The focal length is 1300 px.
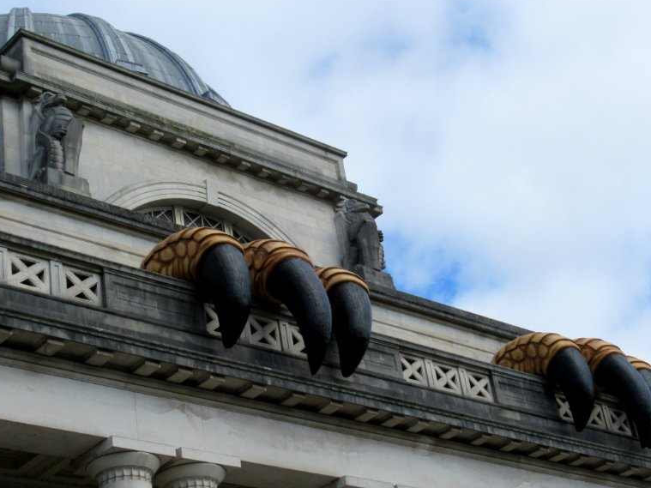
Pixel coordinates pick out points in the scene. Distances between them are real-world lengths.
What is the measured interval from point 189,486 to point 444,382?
6877 mm

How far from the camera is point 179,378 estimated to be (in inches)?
868

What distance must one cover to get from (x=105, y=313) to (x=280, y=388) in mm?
3477

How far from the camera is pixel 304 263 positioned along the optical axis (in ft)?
79.5

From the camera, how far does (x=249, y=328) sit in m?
23.8

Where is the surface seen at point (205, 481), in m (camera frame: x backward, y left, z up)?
(-22.04, 2.03, -4.01)

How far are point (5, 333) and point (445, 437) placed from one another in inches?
378

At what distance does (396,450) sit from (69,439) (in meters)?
6.95

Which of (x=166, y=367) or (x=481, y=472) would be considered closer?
(x=166, y=367)

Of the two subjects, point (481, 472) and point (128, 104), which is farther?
point (128, 104)

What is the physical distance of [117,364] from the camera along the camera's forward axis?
70.1ft

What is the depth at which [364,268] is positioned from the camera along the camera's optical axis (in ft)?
127

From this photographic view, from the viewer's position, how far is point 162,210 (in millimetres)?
38483

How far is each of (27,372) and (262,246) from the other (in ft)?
19.0

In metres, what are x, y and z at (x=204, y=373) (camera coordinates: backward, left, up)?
(-22.15, 2.05, -2.20)

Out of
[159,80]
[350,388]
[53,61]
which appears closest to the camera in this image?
[350,388]

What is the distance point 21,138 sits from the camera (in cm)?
3512

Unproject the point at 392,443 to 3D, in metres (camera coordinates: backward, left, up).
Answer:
(-25.05, -1.28, -3.83)

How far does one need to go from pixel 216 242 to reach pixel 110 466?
15.5 ft

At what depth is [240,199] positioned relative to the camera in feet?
130

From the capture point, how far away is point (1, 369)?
2018 centimetres

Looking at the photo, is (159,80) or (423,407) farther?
(159,80)

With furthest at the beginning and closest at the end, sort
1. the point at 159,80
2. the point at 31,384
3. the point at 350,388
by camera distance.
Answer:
the point at 159,80 → the point at 350,388 → the point at 31,384
